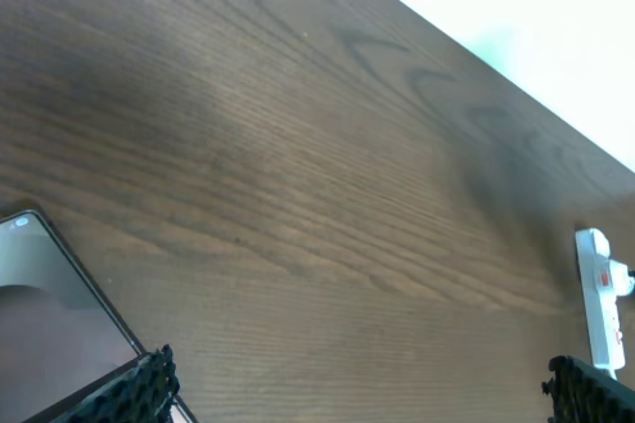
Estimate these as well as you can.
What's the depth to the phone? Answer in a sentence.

The depth of the phone is 0.209 m.

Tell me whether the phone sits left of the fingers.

Yes.

